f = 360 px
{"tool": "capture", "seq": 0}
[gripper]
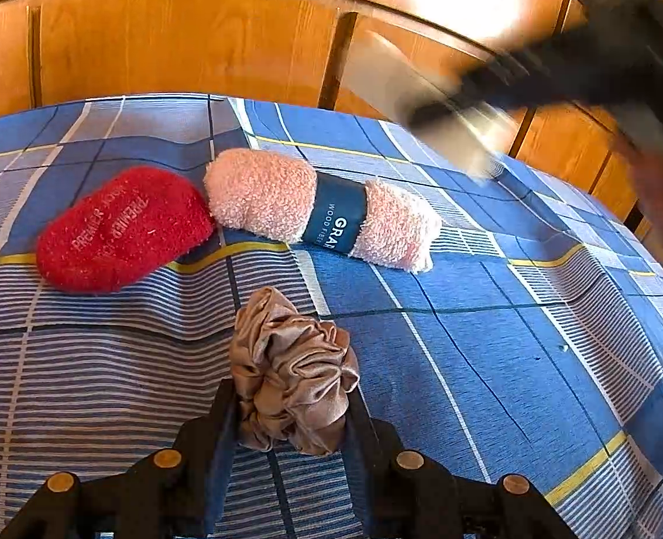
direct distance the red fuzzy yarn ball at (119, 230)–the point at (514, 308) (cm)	22.5
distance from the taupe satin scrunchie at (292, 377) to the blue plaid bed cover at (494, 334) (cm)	13.4
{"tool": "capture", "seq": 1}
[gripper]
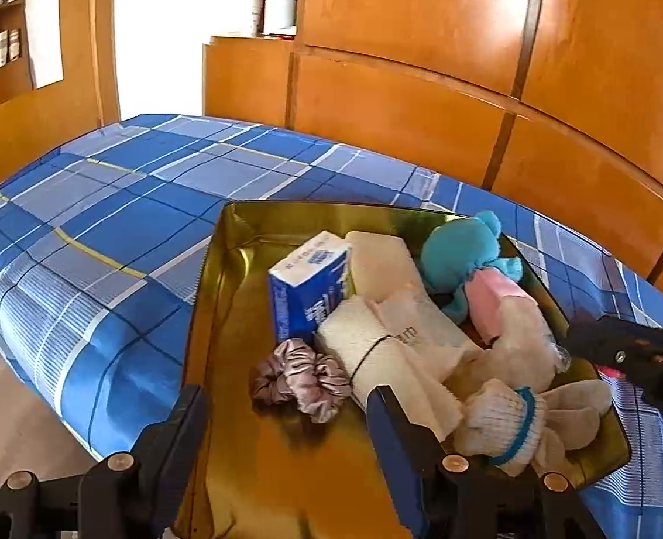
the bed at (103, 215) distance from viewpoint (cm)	35.2
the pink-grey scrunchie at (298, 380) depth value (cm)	18.9
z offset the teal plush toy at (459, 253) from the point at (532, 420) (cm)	12.2
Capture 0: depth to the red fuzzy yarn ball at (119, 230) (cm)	13.4
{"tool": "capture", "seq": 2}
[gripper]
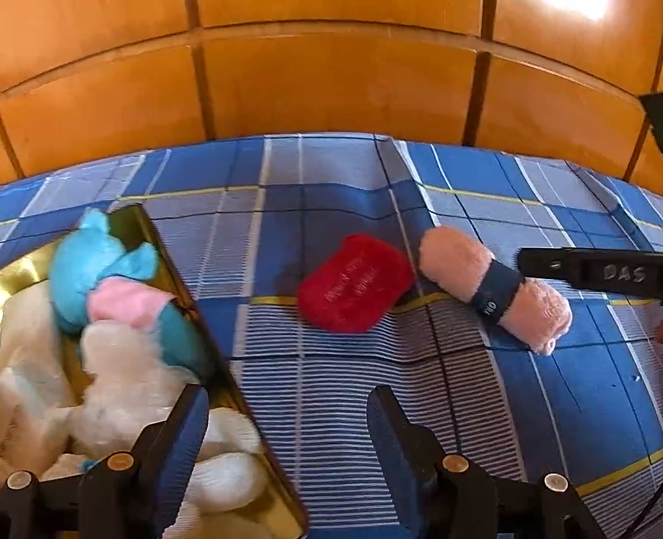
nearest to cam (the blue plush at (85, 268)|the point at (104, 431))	point at (104, 431)
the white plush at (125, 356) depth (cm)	15.3
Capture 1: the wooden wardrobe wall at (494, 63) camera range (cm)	45.3
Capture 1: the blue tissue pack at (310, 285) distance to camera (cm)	20.4
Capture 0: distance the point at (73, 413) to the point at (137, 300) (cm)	5.7
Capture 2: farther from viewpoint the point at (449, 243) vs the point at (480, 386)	point at (449, 243)
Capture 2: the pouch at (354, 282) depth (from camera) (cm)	23.8
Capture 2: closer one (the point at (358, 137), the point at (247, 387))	point at (247, 387)
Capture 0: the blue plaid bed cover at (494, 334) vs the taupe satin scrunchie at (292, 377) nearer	taupe satin scrunchie
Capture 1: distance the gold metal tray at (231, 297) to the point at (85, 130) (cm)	169.4
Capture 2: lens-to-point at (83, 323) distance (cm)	20.2
